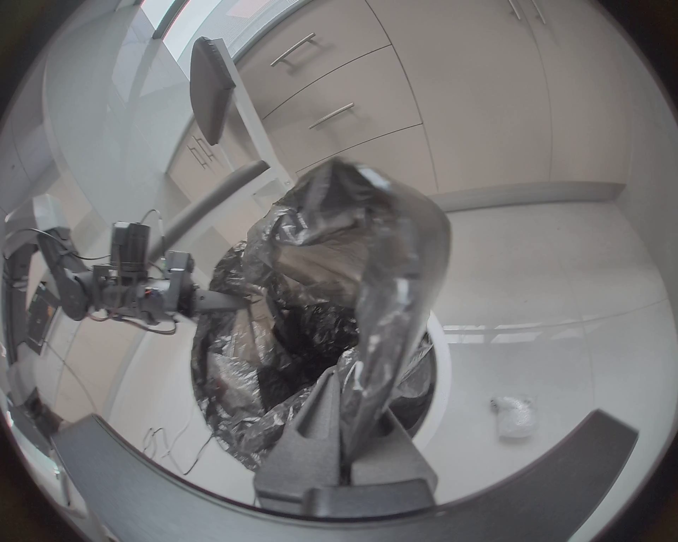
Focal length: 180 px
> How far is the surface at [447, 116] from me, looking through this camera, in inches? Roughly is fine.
about 13 inches
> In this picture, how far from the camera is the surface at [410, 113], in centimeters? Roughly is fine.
about 37 centimeters
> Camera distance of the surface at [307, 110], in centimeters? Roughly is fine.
about 43 centimeters
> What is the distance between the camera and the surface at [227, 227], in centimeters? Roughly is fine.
about 100 centimeters
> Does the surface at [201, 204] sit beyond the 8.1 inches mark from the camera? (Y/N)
Y
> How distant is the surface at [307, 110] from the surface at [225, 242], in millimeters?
about 1006 millimeters
